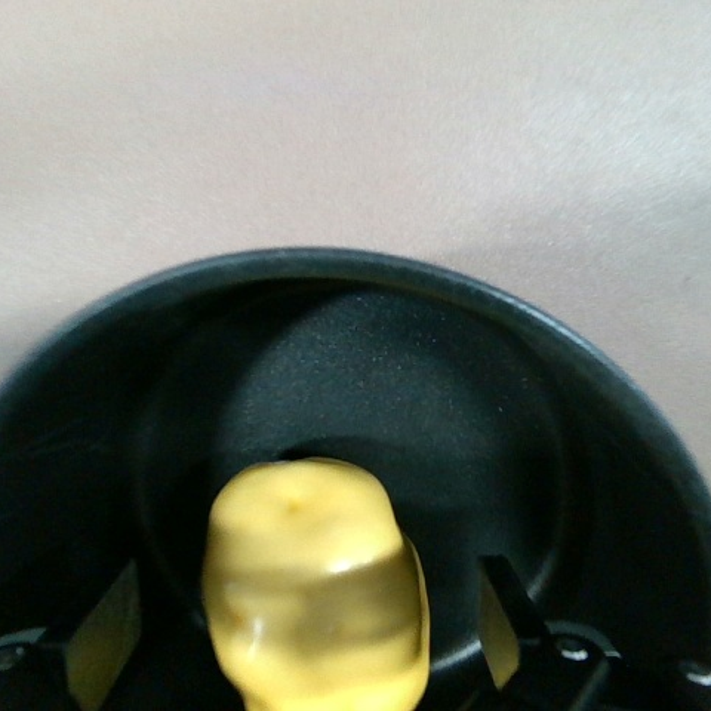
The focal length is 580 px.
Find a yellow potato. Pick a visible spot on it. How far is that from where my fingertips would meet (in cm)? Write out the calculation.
Where the fingertips would meet: pixel (308, 566), depth ≈ 16.4 cm
Yellow potato: pixel (313, 585), depth ≈ 14.7 cm
Ahead = object depth − fingertip depth = 14.7 − 16.4 = -1.7 cm
Right of the fingertips ≈ 0.2 cm
Down from the fingertips ≈ -0.1 cm
Straight-line distance = √(ahead² + right² + down²) = √((-1.7)² + 0.2² + (-0.1)²) = 1.7 cm
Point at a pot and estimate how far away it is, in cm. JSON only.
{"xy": [357, 356], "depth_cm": 18.5}
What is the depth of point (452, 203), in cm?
17.7
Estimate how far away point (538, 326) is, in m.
0.097
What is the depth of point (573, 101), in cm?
17.1
